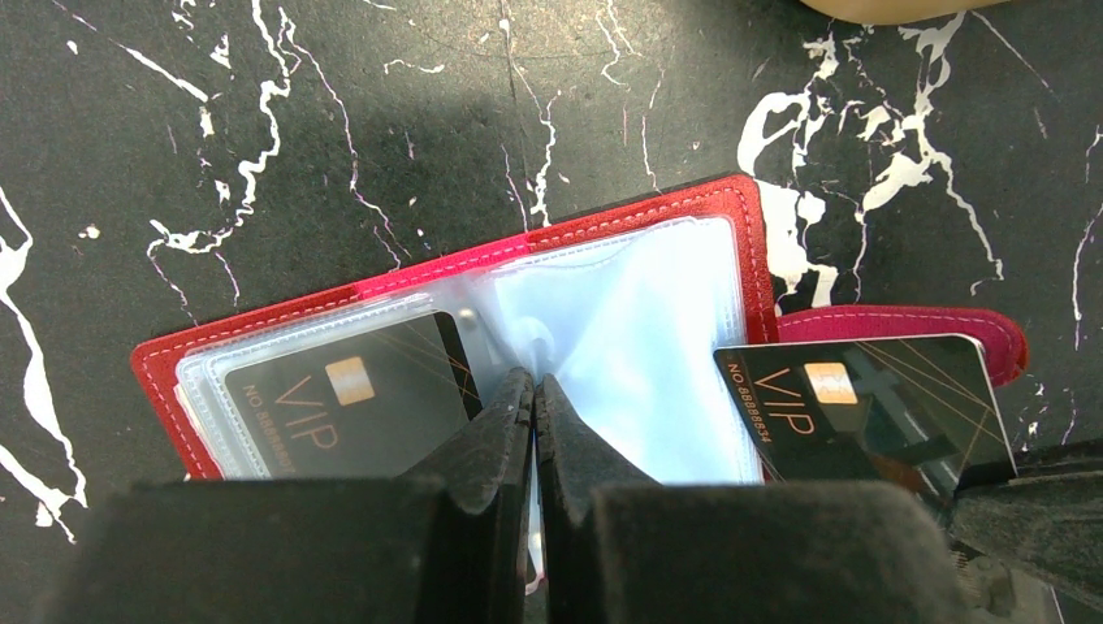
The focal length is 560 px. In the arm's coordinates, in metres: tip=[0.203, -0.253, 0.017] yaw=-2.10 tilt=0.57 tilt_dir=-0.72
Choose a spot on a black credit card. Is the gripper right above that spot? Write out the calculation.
Black credit card: at (350, 406)
Where the gripper would land: (531, 379)
Gap right in the picture ≈ -0.047 m
Gap up in the picture ≈ -0.004 m
Picture right, in the arm's axes = (cos(yaw), sin(yaw)) = (cos(-2.10), sin(-2.10)) = (-0.505, -0.863)
Picture up, in the arm's axes = (-sin(yaw), cos(yaw)) = (0.863, -0.505)
Move = gap right × picture right + gap up × picture up = -0.047 × (-0.505, -0.863) + (-0.004) × (0.863, -0.505) = (0.020, 0.043) m
Target = tip + move = (0.203, -0.253) + (0.020, 0.043) = (0.223, -0.210) m
Distance to move = √(0.020² + 0.043²) = 0.047 m
Lined up (within 0.02 m)? 0.047 ≥ 0.02, so no
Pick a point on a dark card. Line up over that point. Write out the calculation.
Dark card: at (866, 408)
Where the gripper would land: (531, 379)
Gap right in the picture ≈ 0.068 m
Gap up in the picture ≈ 0.008 m, after correcting for the viewing angle (in raw pixels, the point is below the landing spot)
Picture right, in the arm's axes = (cos(yaw), sin(yaw)) = (cos(-2.10), sin(-2.10)) = (-0.505, -0.863)
Picture up, in the arm's axes = (-sin(yaw), cos(yaw)) = (0.863, -0.505)
Move = gap right × picture right + gap up × picture up = 0.068 × (-0.505, -0.863) + 0.008 × (0.863, -0.505) = (-0.027, -0.063) m
Target = tip + move = (0.203, -0.253) + (-0.027, -0.063) = (0.176, -0.316) m
Distance to move = √((-0.027)² + (-0.063)²) = 0.069 m
Lined up already (within 0.02 m)? 0.069 ≥ 0.02, so no
